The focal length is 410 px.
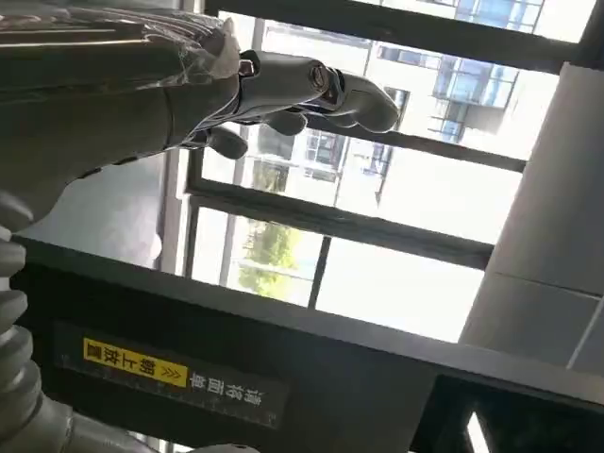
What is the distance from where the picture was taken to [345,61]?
2.39 m

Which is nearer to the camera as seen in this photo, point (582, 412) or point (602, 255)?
point (582, 412)

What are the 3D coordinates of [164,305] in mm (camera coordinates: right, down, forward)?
(-107, 62, 313)

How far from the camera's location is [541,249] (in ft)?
6.65

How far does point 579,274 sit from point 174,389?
224.2 cm

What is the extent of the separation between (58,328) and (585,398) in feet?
1.34

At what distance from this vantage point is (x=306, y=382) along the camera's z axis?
0.31m

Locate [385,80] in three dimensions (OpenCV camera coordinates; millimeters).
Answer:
(478, -835, 2322)

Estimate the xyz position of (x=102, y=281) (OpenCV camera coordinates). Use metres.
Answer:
(-0.159, 0.044, 0.317)

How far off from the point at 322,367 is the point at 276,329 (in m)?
0.04

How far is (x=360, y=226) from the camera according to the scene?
2.54 meters

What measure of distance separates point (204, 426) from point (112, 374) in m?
0.09

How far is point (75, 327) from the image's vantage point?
0.33 meters

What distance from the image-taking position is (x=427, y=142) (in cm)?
232.4

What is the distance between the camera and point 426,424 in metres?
0.30

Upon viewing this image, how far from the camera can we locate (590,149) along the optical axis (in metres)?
1.84

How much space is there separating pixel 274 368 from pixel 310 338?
0.04 metres

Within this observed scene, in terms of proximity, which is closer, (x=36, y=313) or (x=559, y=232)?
(x=36, y=313)

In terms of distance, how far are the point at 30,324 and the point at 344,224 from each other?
7.485ft

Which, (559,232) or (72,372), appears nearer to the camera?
(72,372)

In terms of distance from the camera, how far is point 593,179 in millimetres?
1875
